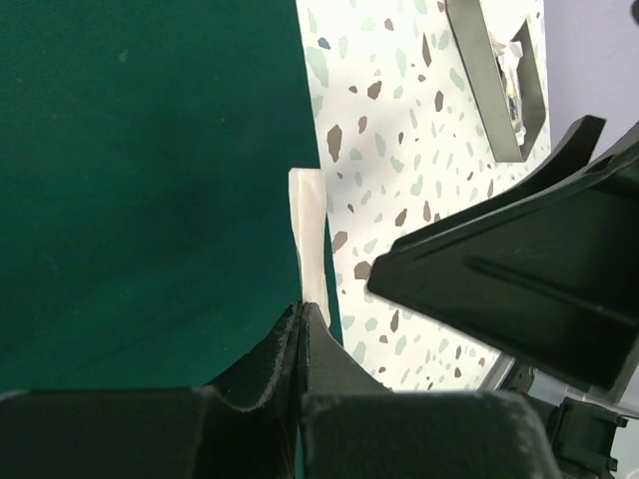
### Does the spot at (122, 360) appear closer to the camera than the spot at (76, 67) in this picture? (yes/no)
no

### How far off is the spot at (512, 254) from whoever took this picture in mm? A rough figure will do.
Looks like 126 mm.

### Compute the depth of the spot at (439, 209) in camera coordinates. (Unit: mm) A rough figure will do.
It's roughly 376 mm from the lens.

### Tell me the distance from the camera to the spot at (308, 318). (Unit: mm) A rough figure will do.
Around 123 mm.

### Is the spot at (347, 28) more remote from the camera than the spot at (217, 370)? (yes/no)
yes

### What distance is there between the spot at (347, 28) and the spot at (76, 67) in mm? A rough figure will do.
roughly 175 mm

